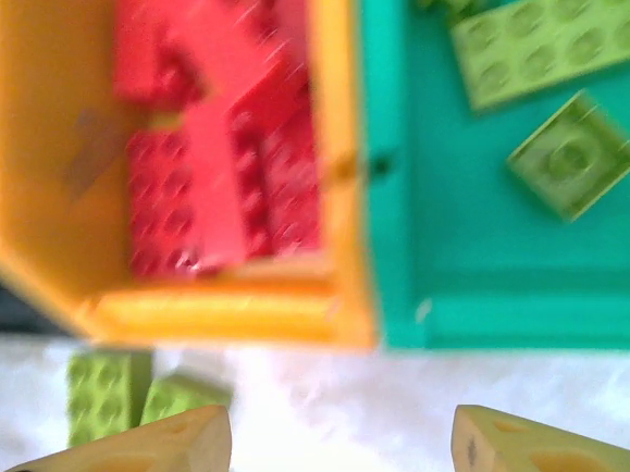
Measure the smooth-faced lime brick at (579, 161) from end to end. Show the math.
Actual size ~ 3.2 cm
Opposite edges: (543, 125), (607, 189)
Size in the image = sqrt((607 - 543)**2 + (189 - 125)**2) = 91 px
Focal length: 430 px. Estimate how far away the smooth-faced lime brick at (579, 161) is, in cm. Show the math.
Distance = focal length * actual size / size in the image = 430 * 3.2 / 91 = 15.1 cm
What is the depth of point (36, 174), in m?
0.142
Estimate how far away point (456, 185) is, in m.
0.176
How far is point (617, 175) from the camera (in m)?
0.145
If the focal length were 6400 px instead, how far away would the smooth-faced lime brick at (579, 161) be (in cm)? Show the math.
Distance = focal length * actual size / size in the image = 6400 * 3.2 / 91 = 225.1 cm
